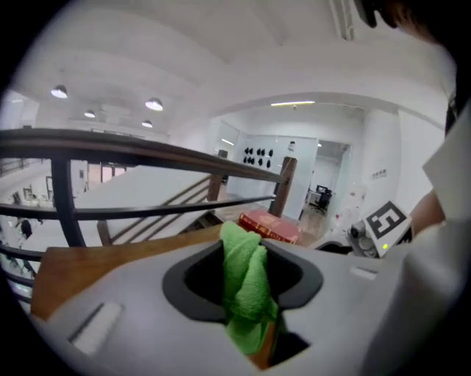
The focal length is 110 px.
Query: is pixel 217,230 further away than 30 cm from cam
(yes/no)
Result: yes
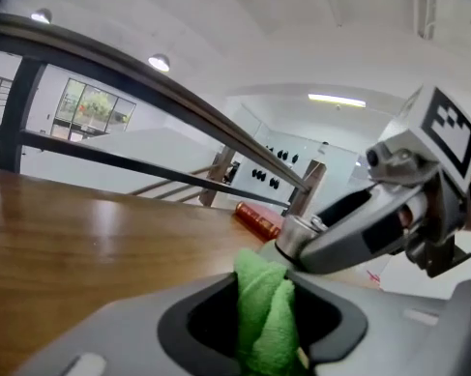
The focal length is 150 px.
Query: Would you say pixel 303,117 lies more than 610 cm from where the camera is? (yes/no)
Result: no
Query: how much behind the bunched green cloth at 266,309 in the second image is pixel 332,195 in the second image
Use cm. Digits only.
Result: 258
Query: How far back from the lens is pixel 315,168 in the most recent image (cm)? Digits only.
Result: 119
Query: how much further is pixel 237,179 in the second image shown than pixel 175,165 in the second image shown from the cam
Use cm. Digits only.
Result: 230
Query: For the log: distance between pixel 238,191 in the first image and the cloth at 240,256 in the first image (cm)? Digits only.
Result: 391
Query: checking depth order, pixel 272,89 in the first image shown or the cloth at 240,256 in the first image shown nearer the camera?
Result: cloth at 240,256 in the first image shown
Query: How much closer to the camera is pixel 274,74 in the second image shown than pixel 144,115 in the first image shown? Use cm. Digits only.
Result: 144
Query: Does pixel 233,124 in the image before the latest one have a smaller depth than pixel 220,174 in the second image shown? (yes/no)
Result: no
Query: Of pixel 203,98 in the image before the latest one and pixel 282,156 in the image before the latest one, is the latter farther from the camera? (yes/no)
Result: yes
